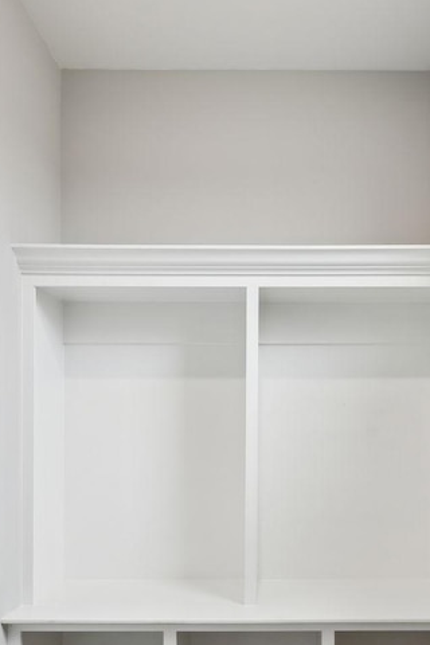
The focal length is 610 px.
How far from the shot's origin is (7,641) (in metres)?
2.02

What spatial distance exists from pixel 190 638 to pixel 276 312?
55.5 inches

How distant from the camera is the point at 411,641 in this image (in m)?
2.37

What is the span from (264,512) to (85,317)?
1.11 m

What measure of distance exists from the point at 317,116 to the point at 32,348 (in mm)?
1542

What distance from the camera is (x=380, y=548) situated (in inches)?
95.4

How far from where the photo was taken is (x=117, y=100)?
113 inches

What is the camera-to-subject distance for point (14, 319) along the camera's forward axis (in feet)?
7.43

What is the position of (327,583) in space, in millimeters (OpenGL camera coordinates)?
(456, -1067, -2341)

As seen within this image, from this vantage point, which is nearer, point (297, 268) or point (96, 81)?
point (297, 268)

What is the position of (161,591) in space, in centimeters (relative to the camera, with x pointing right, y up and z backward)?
(-21, -105, -229)

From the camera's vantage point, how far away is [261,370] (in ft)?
8.44

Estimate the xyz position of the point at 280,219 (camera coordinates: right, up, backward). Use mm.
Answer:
(288, 425, -2716)

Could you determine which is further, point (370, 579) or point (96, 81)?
point (96, 81)

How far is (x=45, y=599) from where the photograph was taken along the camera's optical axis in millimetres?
2220

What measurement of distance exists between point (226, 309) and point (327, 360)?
47 centimetres

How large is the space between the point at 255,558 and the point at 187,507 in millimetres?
484

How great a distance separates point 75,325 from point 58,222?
0.46 metres

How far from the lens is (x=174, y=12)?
2.47m

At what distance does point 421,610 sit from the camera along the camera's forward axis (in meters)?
1.95
